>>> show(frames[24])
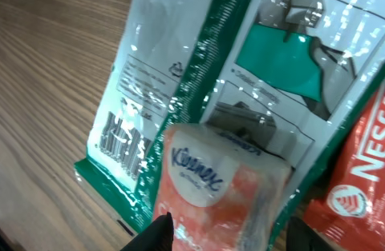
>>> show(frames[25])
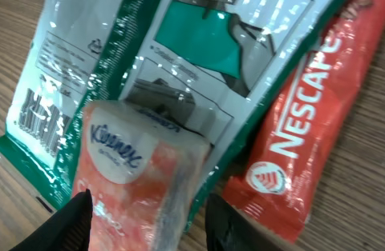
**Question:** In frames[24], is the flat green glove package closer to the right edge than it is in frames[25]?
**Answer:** yes

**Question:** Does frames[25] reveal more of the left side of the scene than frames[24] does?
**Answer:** no

